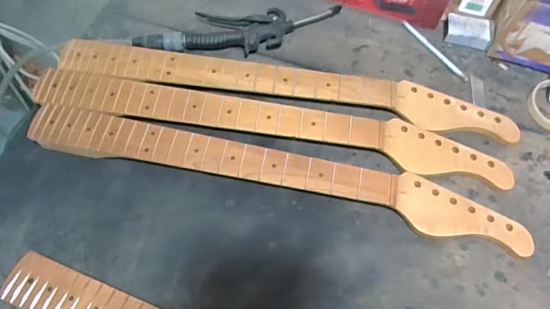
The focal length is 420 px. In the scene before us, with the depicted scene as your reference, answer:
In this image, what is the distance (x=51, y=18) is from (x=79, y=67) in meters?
0.848

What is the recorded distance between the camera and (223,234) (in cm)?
53.0

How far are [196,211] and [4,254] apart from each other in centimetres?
23.3

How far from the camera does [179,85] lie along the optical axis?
1.955 ft

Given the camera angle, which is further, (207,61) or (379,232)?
(207,61)

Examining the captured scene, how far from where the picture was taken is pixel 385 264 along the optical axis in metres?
0.521

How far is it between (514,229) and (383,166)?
6.97 inches

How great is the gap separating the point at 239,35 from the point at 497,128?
0.390 m

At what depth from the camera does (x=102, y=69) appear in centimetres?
60.7

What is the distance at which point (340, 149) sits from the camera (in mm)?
580

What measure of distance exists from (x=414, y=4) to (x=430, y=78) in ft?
0.384

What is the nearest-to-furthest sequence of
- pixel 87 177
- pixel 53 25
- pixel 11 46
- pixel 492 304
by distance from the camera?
1. pixel 492 304
2. pixel 87 177
3. pixel 11 46
4. pixel 53 25

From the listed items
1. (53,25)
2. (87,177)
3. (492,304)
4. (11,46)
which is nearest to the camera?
(492,304)

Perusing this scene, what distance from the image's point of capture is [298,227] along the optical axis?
53.7cm

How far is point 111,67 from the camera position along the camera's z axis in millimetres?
608

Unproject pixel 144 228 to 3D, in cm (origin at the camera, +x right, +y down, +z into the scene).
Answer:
(-16.4, 9.4, 53.2)

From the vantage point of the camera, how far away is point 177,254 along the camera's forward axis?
51.6 centimetres

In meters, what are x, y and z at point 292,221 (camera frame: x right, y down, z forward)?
(0.022, 0.085, 0.541)

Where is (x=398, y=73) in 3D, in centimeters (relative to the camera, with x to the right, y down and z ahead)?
(18.8, -12.4, 64.5)

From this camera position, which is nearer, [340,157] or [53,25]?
[340,157]

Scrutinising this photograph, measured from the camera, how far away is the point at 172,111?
579 mm

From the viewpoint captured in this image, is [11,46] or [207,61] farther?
[11,46]

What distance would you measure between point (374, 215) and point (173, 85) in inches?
12.89
